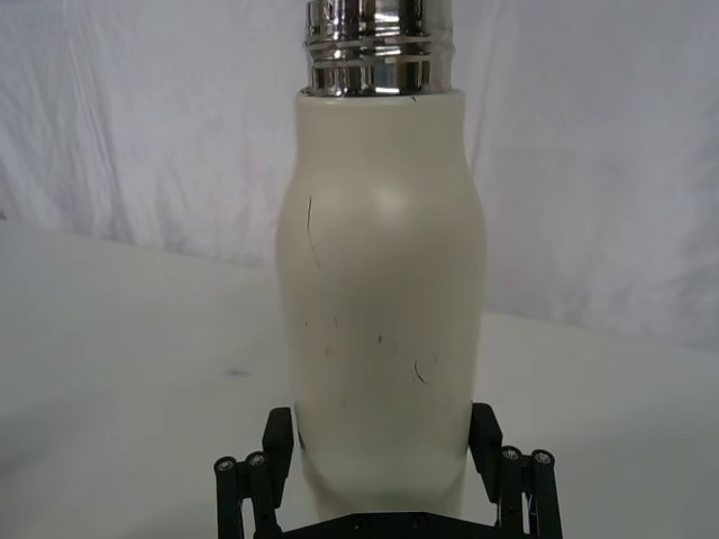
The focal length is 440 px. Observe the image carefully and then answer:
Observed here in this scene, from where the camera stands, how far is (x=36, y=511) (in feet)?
0.769

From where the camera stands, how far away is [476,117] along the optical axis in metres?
0.402

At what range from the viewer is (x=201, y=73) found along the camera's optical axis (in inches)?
19.83

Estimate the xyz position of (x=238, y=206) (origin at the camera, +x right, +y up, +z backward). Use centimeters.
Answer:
(-15.7, 8.9, -55.8)

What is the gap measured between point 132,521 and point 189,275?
1.010 feet

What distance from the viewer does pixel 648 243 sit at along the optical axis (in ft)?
1.290

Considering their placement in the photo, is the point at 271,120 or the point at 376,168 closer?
the point at 376,168

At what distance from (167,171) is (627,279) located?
0.555 meters

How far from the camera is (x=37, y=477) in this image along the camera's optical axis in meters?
0.253

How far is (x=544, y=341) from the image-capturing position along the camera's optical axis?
1.208 feet

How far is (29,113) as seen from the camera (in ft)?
2.135

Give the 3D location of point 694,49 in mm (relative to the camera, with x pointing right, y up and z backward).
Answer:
(246, 168, -325)

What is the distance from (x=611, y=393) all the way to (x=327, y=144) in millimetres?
287

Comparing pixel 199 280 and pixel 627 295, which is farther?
pixel 199 280

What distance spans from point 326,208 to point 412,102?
0.036m

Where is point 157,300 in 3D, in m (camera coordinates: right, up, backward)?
(-0.207, -0.024, -0.446)

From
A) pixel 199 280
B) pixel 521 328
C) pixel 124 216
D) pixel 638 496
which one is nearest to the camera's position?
pixel 638 496

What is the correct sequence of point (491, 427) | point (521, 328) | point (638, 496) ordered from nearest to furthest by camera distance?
point (491, 427) < point (638, 496) < point (521, 328)

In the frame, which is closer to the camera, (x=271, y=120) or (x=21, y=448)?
(x=21, y=448)

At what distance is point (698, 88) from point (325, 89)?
0.353 metres

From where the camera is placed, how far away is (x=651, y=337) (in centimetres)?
42.7

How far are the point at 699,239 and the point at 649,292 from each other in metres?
0.061

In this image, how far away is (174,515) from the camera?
0.754 ft
